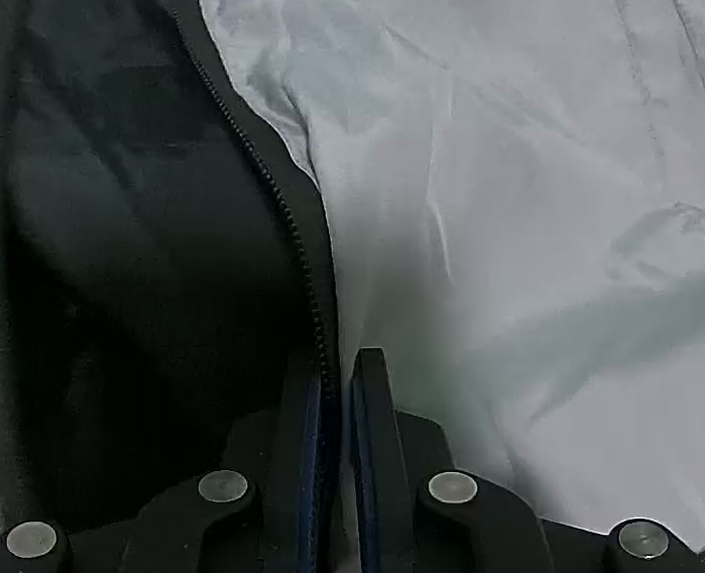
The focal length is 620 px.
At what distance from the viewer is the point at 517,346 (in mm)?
155

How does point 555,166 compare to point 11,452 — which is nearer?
point 11,452

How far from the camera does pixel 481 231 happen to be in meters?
0.155

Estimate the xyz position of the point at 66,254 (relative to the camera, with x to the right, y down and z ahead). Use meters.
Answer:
(-0.057, -0.005, 0.116)

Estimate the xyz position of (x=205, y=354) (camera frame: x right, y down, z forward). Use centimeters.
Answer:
(-3.0, 1.4, 12.3)

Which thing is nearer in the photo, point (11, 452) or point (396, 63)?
point (11, 452)

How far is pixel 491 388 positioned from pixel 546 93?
3.40 inches

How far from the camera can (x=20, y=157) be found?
0.114 meters

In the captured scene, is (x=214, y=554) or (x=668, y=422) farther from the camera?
(x=668, y=422)

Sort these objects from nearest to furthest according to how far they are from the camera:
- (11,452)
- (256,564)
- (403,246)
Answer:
(256,564), (11,452), (403,246)

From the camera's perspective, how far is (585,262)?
16.7 centimetres

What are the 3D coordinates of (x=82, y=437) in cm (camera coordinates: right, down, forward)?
(-5.3, 3.1, 11.3)

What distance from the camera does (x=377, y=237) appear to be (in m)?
0.145

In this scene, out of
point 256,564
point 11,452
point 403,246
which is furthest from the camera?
point 403,246

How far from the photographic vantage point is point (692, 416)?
0.562ft

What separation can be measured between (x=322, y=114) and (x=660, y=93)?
12.0cm

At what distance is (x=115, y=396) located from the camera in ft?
0.380

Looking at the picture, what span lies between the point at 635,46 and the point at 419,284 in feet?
0.384

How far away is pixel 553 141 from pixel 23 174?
13.8 centimetres

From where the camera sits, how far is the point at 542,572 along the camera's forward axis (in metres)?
0.065

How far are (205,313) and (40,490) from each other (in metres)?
0.051

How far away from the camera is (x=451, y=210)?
0.499ft

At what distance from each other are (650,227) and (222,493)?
0.154 metres
